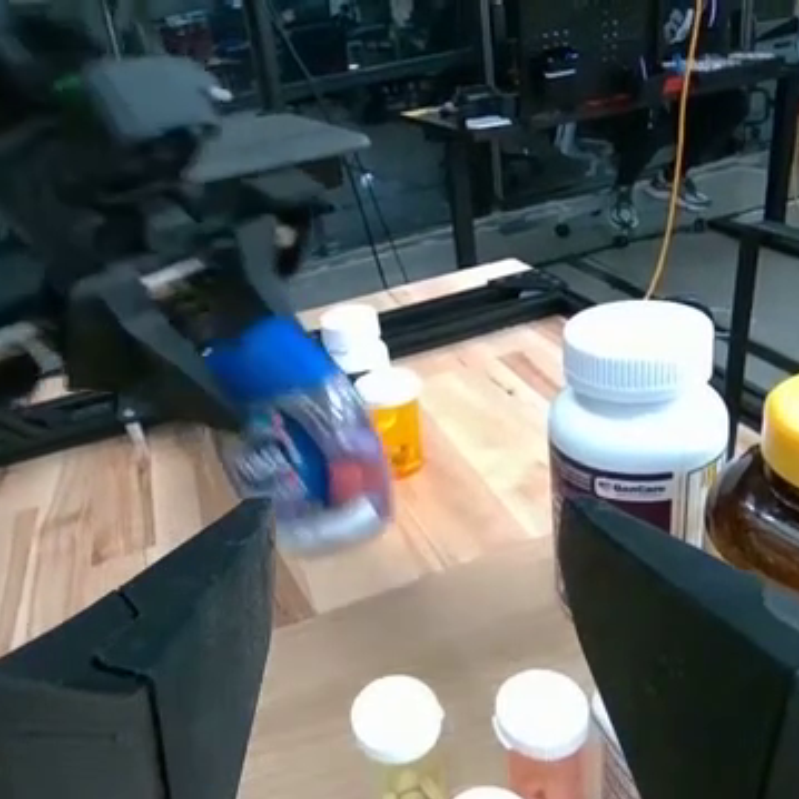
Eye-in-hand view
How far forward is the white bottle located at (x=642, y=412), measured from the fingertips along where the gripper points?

0.131m

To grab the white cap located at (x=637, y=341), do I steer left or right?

right

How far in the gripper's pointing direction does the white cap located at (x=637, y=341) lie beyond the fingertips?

0.139m

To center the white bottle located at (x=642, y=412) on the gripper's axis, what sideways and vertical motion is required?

right 0.084m / down 0.033m

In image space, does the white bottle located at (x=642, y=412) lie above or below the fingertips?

above

